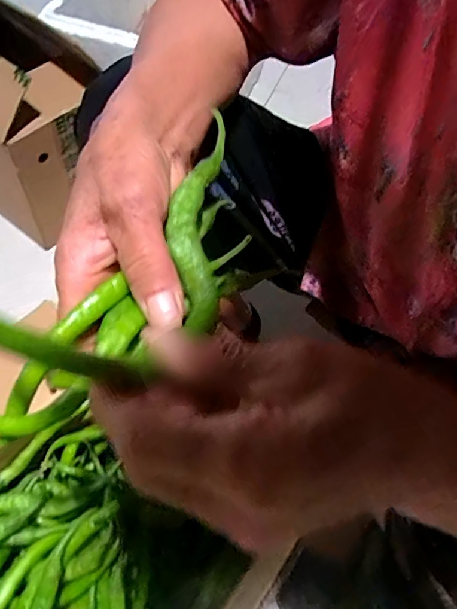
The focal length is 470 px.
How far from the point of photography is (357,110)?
12.32 inches

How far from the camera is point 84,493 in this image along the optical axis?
13.79 inches

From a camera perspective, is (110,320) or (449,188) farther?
(449,188)

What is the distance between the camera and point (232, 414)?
0.159 meters

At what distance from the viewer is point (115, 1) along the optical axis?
4.126ft

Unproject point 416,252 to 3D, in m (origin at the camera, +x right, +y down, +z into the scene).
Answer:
(0.137, -0.038, 0.342)

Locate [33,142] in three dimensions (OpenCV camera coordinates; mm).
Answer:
(-282, -234, 676)

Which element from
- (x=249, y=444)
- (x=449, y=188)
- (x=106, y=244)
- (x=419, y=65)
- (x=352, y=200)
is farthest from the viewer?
(x=352, y=200)

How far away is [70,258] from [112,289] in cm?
2.3

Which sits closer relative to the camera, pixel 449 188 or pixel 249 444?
pixel 249 444

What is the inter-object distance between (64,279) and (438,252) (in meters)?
0.247

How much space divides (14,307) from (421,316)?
0.777m

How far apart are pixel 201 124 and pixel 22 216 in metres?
0.589

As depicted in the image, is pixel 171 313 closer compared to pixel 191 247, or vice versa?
pixel 171 313

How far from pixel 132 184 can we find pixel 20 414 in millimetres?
110

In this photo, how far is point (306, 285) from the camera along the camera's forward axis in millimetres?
480

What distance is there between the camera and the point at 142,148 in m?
0.222

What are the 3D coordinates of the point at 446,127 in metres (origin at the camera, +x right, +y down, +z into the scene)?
(0.124, -0.101, 0.266)

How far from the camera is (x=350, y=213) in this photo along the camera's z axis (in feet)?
1.188

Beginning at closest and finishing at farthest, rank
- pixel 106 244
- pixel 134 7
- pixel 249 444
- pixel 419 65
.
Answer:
pixel 249 444 < pixel 106 244 < pixel 419 65 < pixel 134 7

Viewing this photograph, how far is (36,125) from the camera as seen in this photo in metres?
0.684

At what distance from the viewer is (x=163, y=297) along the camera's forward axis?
0.209 metres

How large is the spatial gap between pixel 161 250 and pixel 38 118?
587 mm
